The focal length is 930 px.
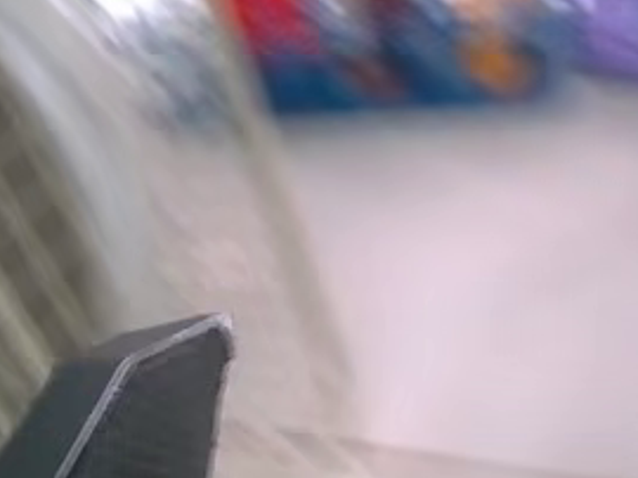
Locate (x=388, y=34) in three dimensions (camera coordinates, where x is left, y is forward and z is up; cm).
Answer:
(-3.8, 51.7, 11.1)

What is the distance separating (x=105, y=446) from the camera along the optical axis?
7.2 cm

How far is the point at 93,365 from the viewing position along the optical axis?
80 mm

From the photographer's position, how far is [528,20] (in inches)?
19.29

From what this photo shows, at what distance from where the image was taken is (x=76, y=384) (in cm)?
7.7

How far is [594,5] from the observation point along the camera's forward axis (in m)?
0.47

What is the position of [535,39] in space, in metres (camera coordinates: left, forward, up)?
(-0.115, 0.492, 0.107)

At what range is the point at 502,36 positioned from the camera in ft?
1.62

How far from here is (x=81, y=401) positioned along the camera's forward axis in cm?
7.5

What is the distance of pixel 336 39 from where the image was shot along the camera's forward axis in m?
0.52

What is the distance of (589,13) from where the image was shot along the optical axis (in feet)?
1.57
